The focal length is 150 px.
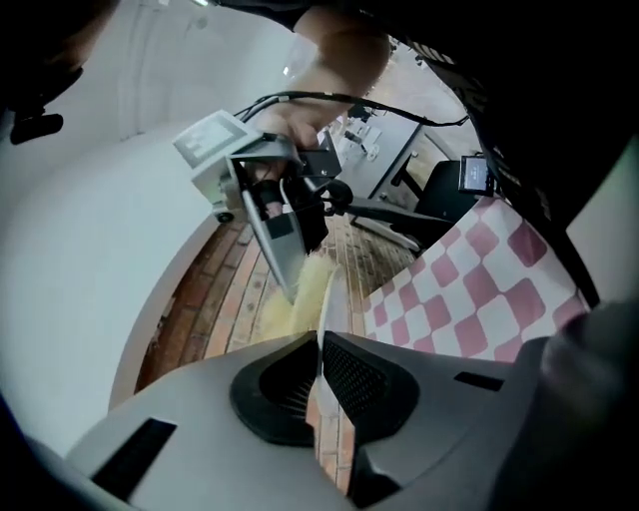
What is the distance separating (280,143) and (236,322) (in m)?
0.47

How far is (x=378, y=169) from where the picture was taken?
85.0 centimetres

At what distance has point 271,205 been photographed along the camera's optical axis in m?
0.11

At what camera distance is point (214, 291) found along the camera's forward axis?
0.42 metres

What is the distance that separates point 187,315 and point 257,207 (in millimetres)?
463

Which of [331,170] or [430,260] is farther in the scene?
[430,260]

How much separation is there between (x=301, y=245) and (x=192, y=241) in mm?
447

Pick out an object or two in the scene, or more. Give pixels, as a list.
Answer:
- plate [332,298]

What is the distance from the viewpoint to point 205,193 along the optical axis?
0.11m

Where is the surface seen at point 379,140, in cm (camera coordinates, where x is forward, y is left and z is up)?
(93.4, -46.8, 88.7)

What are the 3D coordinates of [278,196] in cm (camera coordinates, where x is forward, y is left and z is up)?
(11.7, 3.3, 5.0)

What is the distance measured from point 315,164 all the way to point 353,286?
0.61 meters

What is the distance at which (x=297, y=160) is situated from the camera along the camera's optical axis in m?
0.11

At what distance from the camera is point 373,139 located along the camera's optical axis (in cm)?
103.3

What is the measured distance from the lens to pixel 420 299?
0.39 meters

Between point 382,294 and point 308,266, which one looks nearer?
point 308,266

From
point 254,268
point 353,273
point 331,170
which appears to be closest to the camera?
point 331,170

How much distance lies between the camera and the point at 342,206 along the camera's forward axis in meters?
0.46
